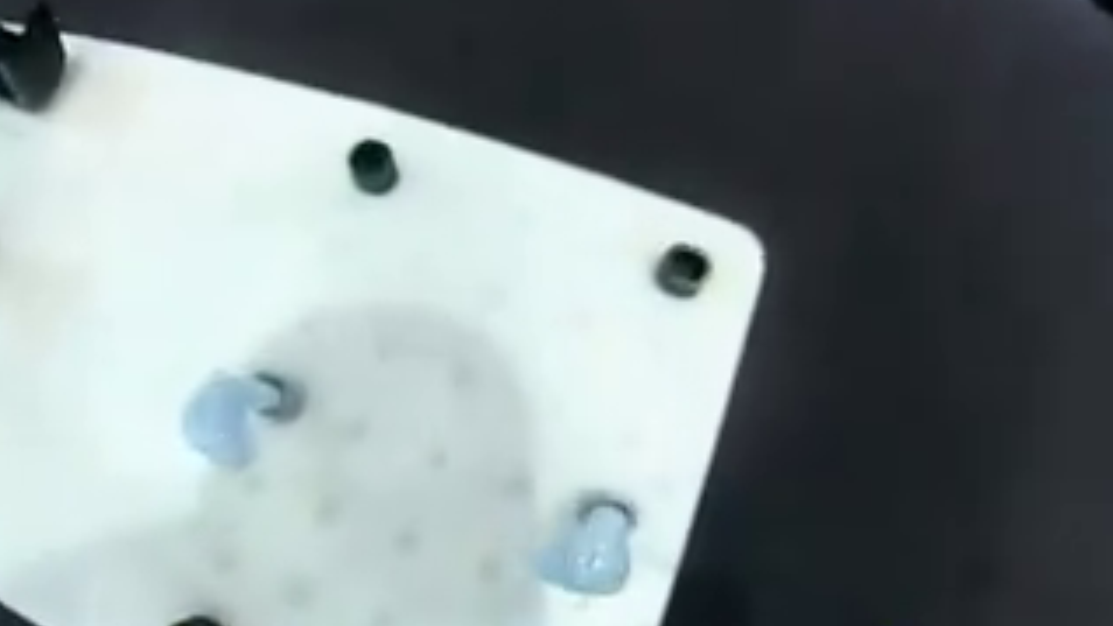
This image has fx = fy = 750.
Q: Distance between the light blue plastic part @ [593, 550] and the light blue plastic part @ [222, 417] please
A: 7.6 centimeters
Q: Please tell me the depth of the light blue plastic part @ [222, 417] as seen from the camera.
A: 12.6 centimeters
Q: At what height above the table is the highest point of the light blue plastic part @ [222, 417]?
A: 3.9 centimeters
